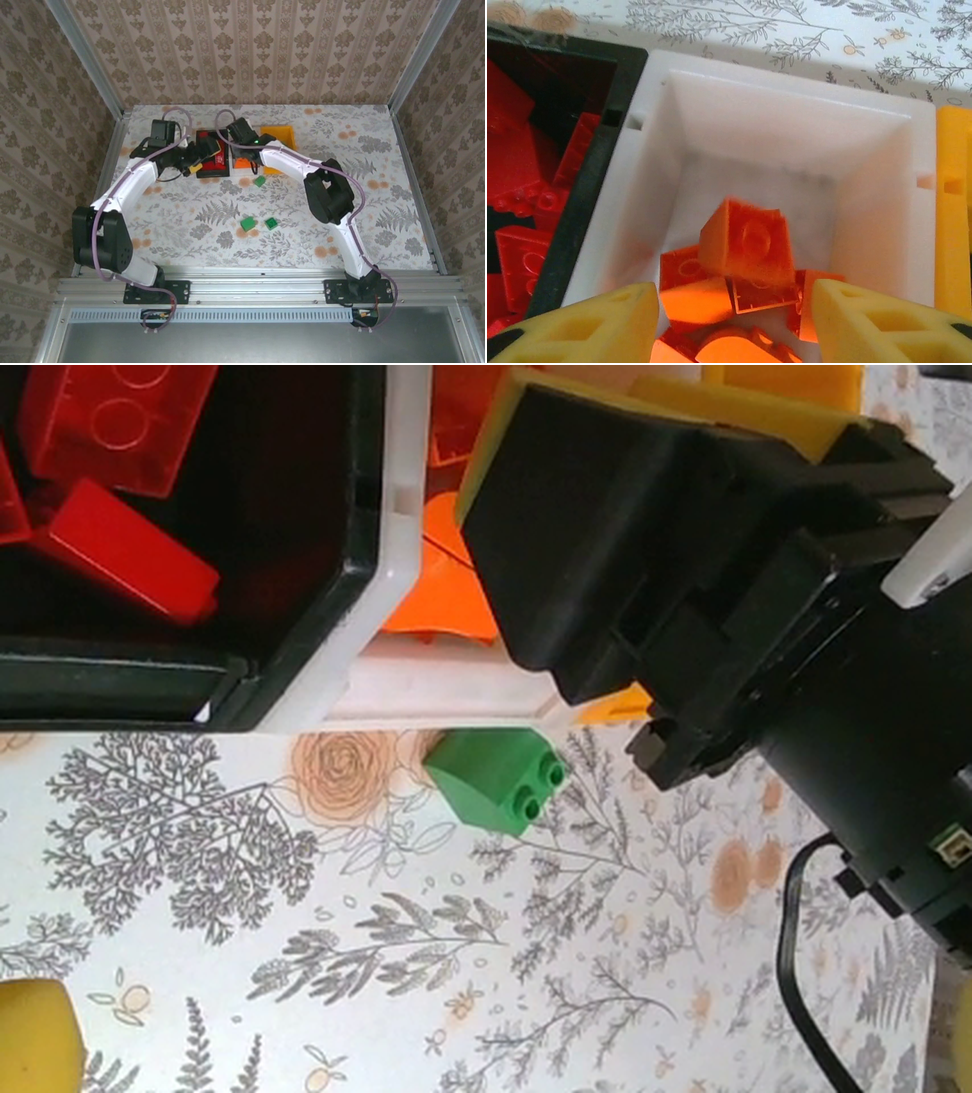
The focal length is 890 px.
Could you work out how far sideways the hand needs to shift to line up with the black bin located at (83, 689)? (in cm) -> left by 9.1 cm
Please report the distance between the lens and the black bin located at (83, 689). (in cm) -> about 18.8 cm
